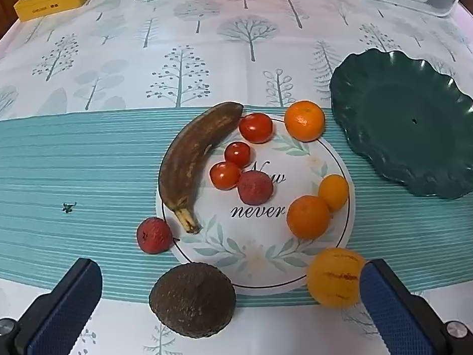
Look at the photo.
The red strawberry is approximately 1.3 in in width.
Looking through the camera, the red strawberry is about 10.3 in away.
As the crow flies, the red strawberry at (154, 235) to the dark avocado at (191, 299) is 3.1 in.
